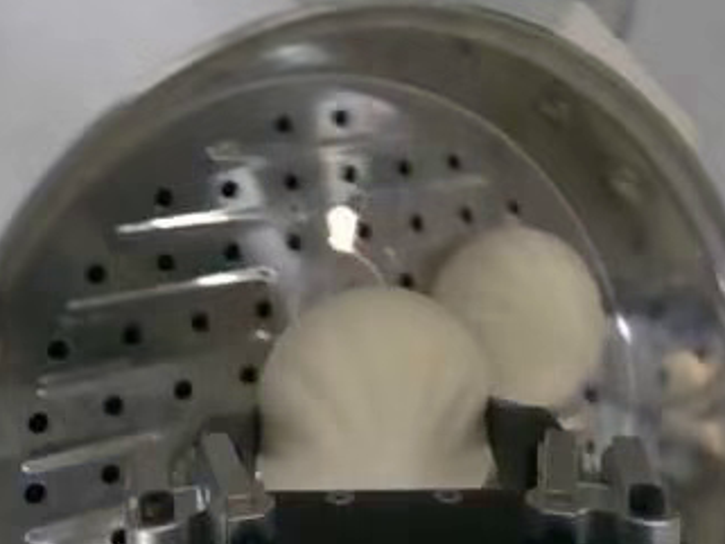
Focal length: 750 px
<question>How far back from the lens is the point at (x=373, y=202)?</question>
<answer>299 mm</answer>
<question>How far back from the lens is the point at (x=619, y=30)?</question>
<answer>549 mm</answer>
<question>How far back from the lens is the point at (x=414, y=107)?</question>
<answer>300 mm</answer>
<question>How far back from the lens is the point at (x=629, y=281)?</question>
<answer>325 mm</answer>
